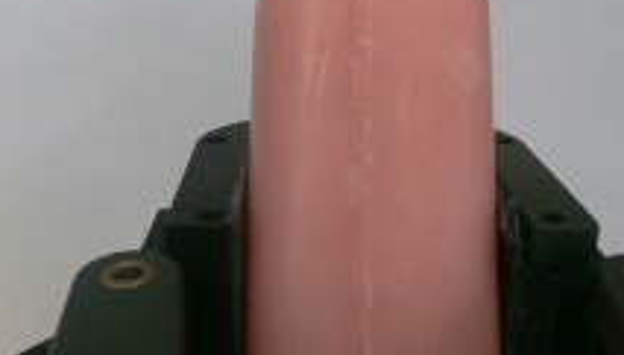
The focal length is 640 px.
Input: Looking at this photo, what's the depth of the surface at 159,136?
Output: 24 centimeters
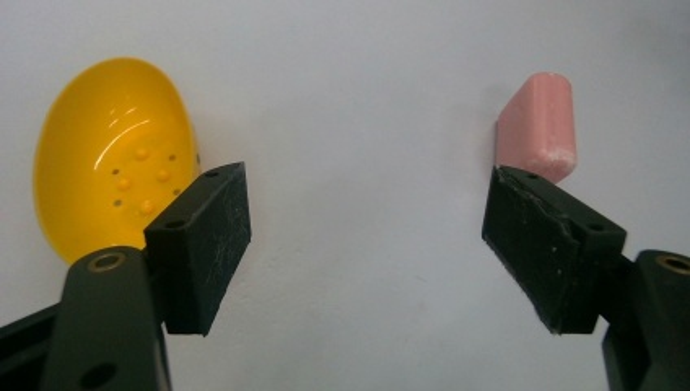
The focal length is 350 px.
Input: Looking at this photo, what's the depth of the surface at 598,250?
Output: 7 centimeters
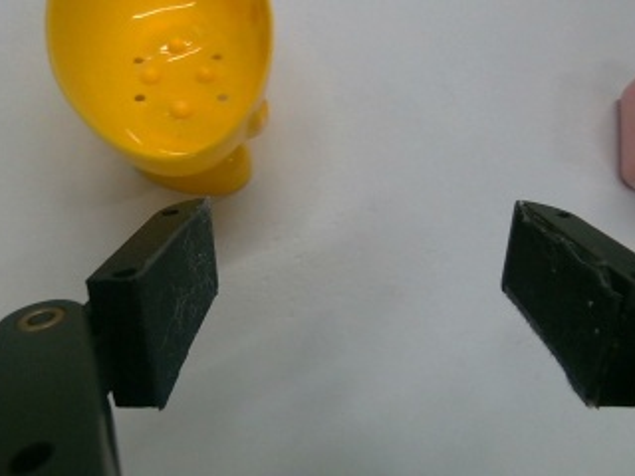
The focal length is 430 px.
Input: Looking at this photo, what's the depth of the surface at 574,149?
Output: 23 centimeters
